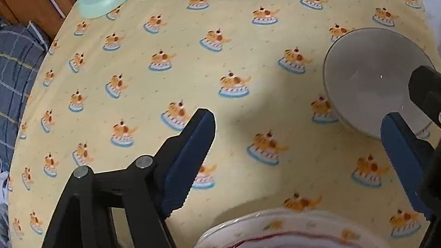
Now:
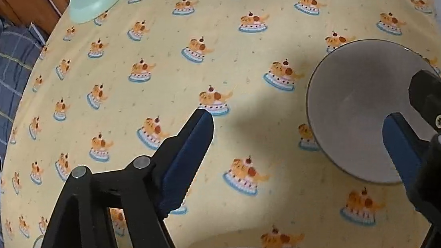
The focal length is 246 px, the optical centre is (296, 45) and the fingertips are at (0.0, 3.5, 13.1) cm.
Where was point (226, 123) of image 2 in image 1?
[247, 103]
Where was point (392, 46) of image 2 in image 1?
[390, 33]
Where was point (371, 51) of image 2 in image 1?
[372, 38]
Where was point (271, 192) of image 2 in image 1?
[290, 161]
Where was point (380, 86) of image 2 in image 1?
[382, 68]
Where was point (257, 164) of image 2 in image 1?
[277, 137]
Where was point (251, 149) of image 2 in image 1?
[270, 124]
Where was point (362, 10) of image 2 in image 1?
[359, 6]
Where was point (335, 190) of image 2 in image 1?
[346, 156]
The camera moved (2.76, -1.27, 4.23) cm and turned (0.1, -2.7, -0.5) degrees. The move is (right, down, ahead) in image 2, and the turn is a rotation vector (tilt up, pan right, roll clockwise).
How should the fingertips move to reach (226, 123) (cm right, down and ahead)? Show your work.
Match in image 1: (247, 103)
Lens distortion: too large to triangulate
Depth by eye ≈ 23.8 cm
Right of the camera ≈ -7.2 cm
Down from the camera ≈ 8.0 cm
From the fingertips = (right, down, depth) − fingertips = (-7.2, 8.0, 23.8) − (0.0, 3.5, 13.1) = (-7.2, 4.5, 10.7) cm
Between the fingers? no
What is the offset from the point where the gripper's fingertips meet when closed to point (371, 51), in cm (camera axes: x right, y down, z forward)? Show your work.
Match in image 1: (372, 38)
Lens distortion: small
With the camera's turn undone = (372, 38) rotated by (-0.1, 2.7, 0.5) degrees = (385, 39)
Disparity in x = 385 − 371 = 14 px
Pixels from centre = 385 − 296 = 89 px
Depth = (focal length × move right − pixels from centre × move ahead) ÷ disparity = (246 × 2.76 − 89 × 4.23) ÷ 14 = (678.96 − 376.47) ÷ 14 = 302.49 ÷ 14 = 21.6 cm
Right of the camera ≈ 6.8 cm
Down from the camera ≈ 0.5 cm
From the fingertips = (right, down, depth) − fingertips = (6.8, 0.5, 21.6) − (0.0, 3.5, 13.1) = (6.8, -3.0, 8.5) cm
Between the fingers? no
